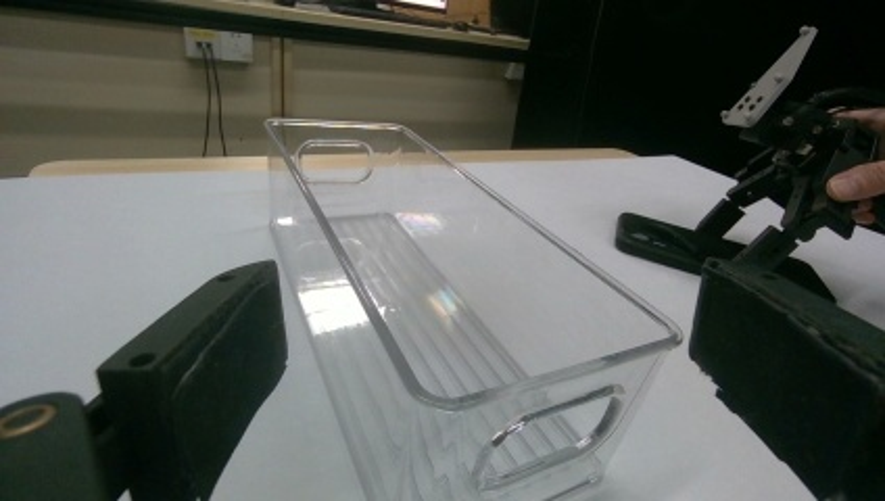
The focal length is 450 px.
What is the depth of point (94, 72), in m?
1.154
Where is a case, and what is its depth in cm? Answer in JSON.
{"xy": [489, 349], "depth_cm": 24.1}
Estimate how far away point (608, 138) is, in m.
1.573
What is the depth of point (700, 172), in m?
0.650
